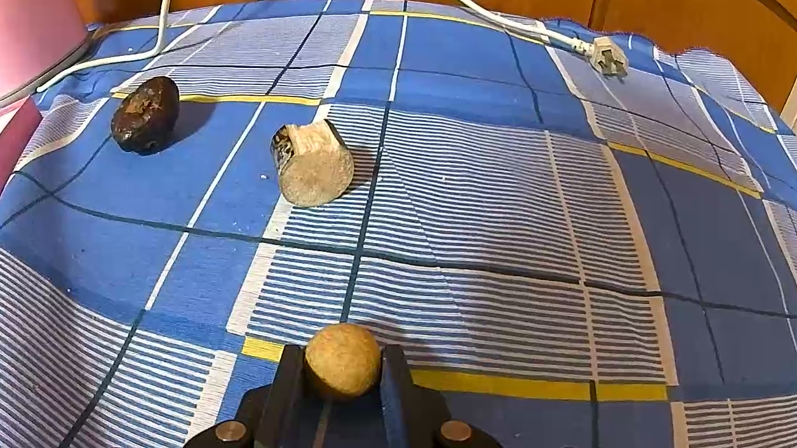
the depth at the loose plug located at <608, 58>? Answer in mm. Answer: 241
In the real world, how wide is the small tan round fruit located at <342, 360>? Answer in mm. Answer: 22
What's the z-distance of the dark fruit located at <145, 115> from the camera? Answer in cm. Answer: 19
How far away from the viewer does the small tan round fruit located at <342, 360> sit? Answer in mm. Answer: 107
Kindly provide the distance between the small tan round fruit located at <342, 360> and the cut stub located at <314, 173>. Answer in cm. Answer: 8
